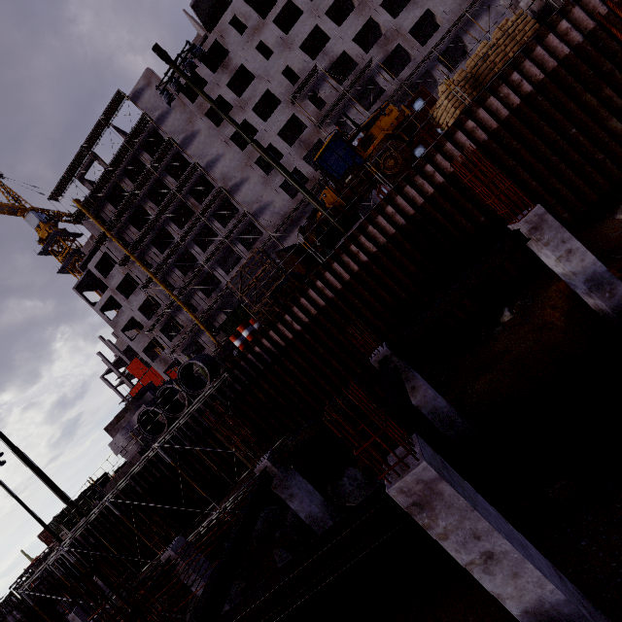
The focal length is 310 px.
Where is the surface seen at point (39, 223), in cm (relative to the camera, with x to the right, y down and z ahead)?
(-4714, -1526, 5397)

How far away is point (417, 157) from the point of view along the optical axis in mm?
26062

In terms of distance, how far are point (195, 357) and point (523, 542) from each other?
46.6 ft

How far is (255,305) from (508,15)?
39.4 meters

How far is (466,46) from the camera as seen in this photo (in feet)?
105

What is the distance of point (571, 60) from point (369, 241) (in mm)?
8871

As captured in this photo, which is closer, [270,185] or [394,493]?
[394,493]

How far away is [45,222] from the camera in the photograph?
54.8 meters

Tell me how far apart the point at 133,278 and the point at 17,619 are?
3685 cm

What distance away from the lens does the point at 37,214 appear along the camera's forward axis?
55.5 meters

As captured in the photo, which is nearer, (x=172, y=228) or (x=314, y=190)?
(x=314, y=190)

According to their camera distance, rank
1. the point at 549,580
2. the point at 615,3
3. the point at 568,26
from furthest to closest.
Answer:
the point at 568,26
the point at 549,580
the point at 615,3

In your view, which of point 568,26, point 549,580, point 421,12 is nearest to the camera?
point 549,580

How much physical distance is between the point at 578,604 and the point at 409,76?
38.6 meters

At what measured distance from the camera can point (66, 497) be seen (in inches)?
696

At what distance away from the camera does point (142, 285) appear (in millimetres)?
38375

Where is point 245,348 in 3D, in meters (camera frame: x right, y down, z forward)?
(-2.92, 1.67, 13.85)

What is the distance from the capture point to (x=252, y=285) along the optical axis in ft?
46.9

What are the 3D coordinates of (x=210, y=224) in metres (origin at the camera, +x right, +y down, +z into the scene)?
(-11.64, -9.96, 36.00)

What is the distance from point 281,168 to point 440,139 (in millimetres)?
6278

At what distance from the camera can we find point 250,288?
1433 cm

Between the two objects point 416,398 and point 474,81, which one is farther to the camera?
point 474,81

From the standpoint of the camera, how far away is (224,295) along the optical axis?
3881 centimetres
